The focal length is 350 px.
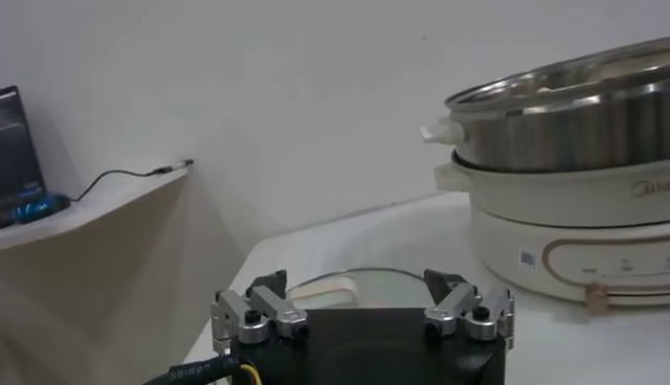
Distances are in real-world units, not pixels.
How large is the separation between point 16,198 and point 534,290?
0.998m

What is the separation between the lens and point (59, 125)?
2.515 feet

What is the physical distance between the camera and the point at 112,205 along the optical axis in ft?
1.743

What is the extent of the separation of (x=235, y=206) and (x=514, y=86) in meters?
0.605

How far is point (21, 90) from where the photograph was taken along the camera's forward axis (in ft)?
2.464

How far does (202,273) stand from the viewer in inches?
33.37

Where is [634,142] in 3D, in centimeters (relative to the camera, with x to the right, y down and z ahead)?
(23.1, -4.1, 26.5)

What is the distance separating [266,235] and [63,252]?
52.7 centimetres

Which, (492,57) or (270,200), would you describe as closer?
(492,57)

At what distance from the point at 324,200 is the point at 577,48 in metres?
0.585

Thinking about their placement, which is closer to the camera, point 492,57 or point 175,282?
point 492,57

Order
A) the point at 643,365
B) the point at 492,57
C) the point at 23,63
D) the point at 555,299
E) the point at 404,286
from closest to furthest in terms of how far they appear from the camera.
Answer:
1. the point at 643,365
2. the point at 555,299
3. the point at 404,286
4. the point at 492,57
5. the point at 23,63

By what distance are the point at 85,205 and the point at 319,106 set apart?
45.6 centimetres

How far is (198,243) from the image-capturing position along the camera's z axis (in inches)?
32.50

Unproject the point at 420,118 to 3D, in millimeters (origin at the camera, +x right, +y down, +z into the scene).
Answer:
(171, -160, 715)

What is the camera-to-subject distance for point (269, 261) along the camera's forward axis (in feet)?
2.182

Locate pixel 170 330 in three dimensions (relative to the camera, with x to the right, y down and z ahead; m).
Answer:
(-0.444, 0.354, 0.901)

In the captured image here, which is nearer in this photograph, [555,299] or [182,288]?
[555,299]

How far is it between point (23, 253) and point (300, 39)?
87.5 centimetres

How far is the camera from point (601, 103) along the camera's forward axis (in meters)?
0.265

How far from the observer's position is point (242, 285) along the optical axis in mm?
601

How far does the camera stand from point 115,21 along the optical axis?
0.698m

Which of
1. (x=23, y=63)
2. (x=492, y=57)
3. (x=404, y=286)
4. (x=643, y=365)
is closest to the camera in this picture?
(x=643, y=365)
